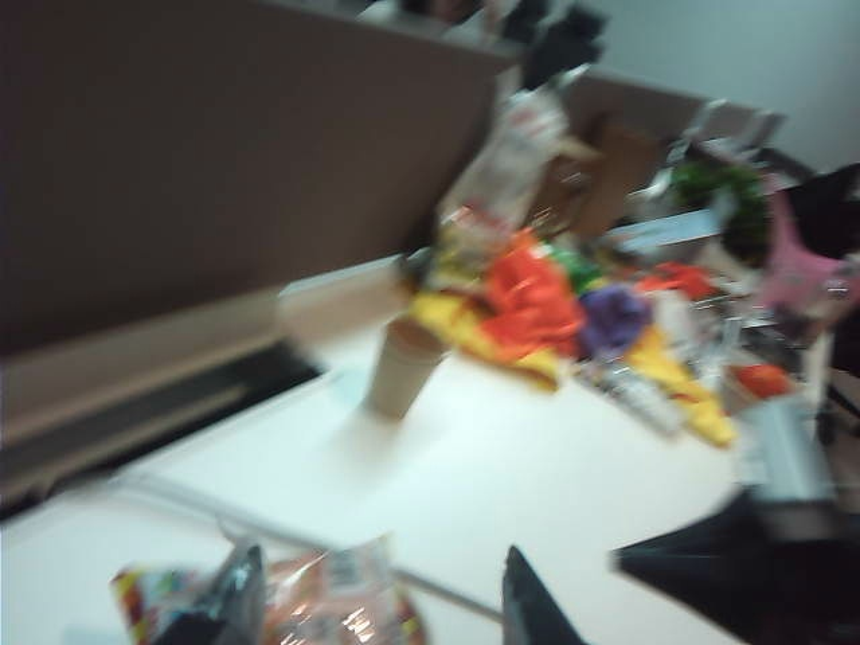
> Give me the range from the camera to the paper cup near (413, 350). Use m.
Roughly 0.644 metres
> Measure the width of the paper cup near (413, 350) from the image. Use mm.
Roughly 56 millimetres
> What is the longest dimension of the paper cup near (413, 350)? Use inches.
Roughly 4.1 inches
